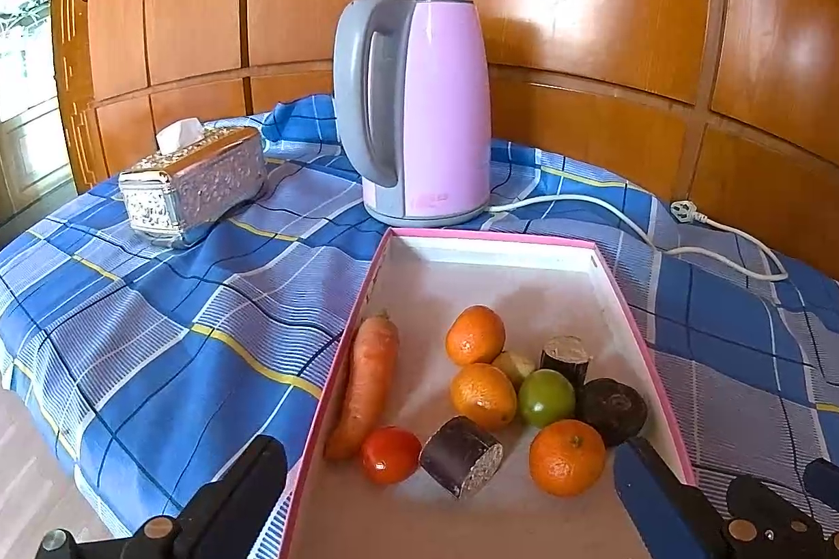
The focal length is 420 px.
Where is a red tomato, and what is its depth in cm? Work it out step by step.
Pixel: (390, 454)
Edge pixels: (361, 447), (419, 465)
Size in pixels = √((419 - 361)² + (465 - 447)²) = 61 px
Physical size ≈ 2.9 cm
Depth = focal length × physical size / size in pixels = 420 × 2.9 / 61 = 20.0 cm
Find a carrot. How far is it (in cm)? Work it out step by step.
Pixel: (368, 383)
Edge pixels: (347, 383), (388, 394)
Size in pixels = √((388 - 347)² + (394 - 383)²) = 42 px
Physical size ≈ 2.4 cm
Depth = focal length × physical size / size in pixels = 420 × 2.4 / 42 = 24.0 cm
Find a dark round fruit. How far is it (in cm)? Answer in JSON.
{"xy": [614, 410], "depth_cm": 21.3}
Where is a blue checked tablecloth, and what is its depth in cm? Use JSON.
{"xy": [146, 335], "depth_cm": 27.9}
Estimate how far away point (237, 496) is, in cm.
7.8
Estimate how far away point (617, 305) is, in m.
0.288
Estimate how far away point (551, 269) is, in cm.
35.9
